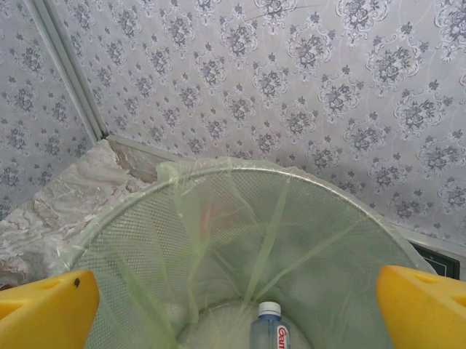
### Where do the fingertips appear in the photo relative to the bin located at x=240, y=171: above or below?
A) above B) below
B)

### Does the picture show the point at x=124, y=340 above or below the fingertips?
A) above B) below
B)

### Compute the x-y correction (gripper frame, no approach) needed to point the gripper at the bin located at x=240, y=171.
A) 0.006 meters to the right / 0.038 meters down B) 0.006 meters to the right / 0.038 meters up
A)

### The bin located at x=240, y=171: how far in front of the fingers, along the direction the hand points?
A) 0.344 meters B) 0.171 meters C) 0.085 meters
B)

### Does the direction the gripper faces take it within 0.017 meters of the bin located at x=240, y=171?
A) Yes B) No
B)

